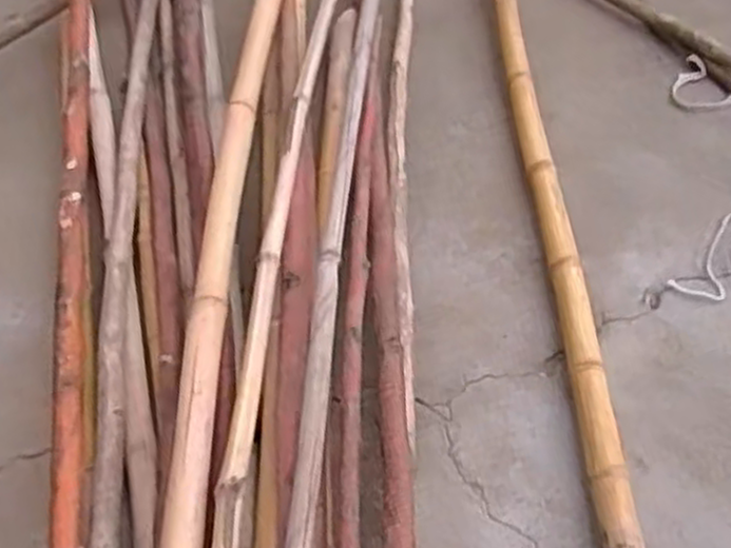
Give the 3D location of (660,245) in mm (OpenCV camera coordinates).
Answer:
(284, -28, 767)

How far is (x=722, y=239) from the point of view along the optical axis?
0.759 meters

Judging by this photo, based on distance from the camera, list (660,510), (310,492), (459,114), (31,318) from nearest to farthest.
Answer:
(310,492), (660,510), (31,318), (459,114)

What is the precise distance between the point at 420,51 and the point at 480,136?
0.505ft

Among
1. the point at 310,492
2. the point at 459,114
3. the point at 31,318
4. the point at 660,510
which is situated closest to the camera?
the point at 310,492

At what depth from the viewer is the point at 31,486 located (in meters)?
0.644

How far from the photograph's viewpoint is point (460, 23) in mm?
1006

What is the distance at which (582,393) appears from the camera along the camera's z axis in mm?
621

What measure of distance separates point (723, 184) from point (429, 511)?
0.462 m

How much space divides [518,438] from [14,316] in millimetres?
453

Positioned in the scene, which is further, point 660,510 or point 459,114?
point 459,114

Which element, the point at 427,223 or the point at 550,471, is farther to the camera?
the point at 427,223

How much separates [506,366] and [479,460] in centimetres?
9.4

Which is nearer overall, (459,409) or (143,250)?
(459,409)

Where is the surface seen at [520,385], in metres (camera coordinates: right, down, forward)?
(0.131, 0.094, 0.669)

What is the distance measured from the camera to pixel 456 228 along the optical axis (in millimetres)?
796

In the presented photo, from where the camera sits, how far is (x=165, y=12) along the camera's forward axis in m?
1.005

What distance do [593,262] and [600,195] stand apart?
8.6 centimetres

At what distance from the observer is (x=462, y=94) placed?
92.5 cm

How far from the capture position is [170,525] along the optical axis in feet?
1.627

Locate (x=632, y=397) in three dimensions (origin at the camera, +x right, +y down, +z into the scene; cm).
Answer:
(22.3, 10.3, 65.4)

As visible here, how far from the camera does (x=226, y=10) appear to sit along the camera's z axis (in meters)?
1.091

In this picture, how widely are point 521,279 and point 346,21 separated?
1.290 ft
